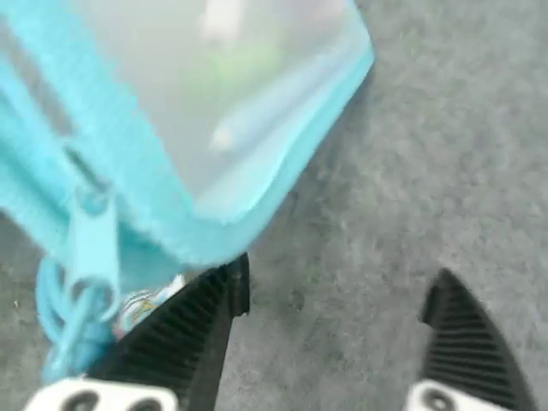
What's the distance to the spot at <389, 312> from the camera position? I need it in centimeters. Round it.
22 centimeters
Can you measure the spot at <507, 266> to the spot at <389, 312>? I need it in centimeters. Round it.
9 centimeters
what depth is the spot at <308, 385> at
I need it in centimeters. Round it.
20 centimeters
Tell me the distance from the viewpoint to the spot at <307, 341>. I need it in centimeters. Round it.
21 centimeters
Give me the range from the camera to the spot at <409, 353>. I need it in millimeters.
221 millimeters
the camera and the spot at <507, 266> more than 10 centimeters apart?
yes
